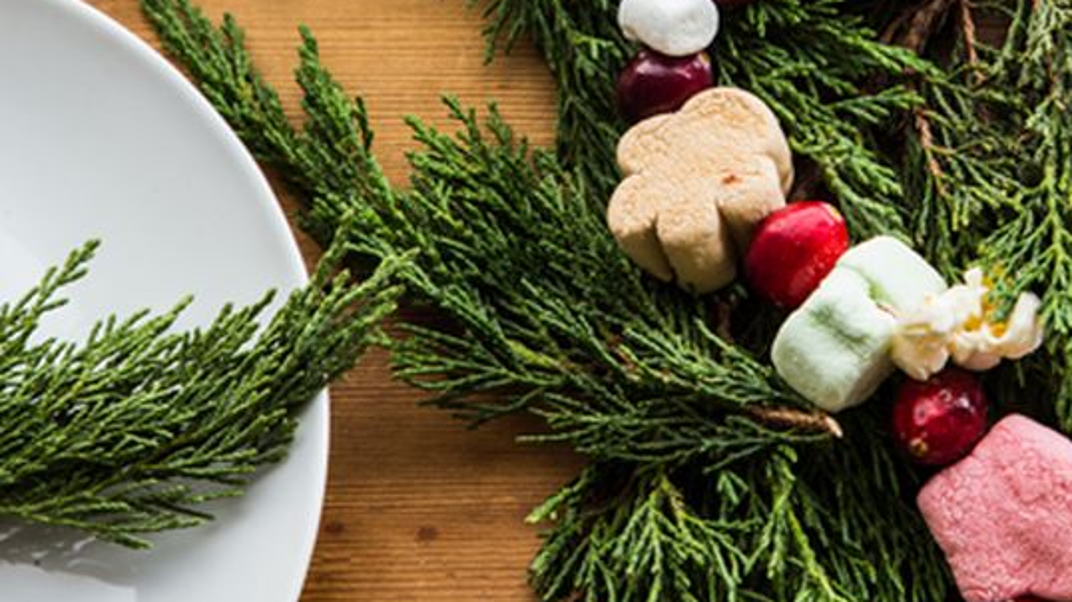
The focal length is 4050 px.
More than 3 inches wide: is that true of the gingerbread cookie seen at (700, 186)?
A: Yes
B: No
B

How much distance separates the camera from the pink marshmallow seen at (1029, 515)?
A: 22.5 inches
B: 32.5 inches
B

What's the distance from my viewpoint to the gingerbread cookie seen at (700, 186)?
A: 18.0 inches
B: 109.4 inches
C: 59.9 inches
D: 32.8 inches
D

